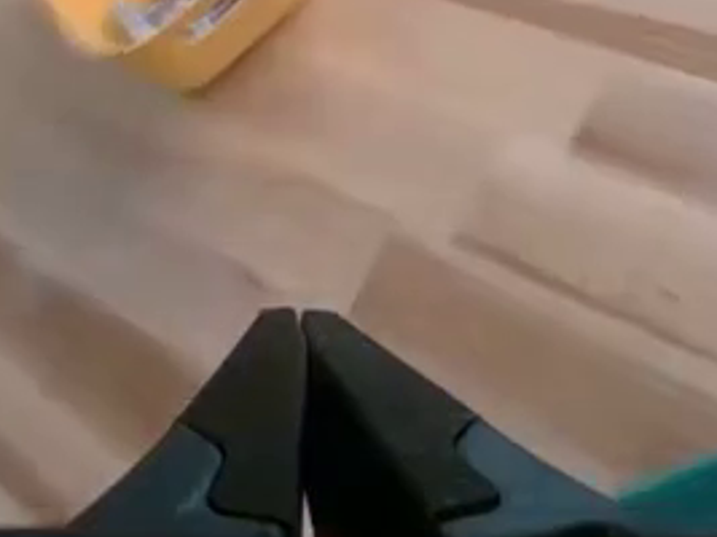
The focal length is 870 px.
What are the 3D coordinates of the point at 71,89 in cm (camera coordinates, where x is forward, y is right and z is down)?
(40.8, -14.1, -8.7)

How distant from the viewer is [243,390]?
3.17 inches

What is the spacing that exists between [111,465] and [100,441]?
11 mm

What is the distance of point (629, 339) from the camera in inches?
12.01

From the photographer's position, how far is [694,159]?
31.5cm

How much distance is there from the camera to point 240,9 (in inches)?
13.66

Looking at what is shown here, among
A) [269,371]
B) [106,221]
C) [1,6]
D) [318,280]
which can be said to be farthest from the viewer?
[1,6]

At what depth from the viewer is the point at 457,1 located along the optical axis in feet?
1.172

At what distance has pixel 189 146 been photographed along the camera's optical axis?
1.239 feet

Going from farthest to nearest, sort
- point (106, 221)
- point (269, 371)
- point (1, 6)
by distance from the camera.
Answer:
point (1, 6), point (106, 221), point (269, 371)

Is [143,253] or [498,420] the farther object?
[143,253]

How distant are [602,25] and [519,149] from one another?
5.7 cm

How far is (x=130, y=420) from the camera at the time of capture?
13.76 inches

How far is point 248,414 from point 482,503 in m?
0.021

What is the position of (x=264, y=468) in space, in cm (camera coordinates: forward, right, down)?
(6.7, -0.7, 1.5)

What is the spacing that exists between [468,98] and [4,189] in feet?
0.731

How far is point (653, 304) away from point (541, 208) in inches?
1.96

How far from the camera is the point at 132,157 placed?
38.5 centimetres

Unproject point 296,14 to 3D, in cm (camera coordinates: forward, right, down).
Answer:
(37.9, -2.8, -11.2)

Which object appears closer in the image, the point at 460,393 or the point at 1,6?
the point at 460,393

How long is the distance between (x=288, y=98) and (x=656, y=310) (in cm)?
16.5

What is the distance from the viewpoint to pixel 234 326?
1.139ft
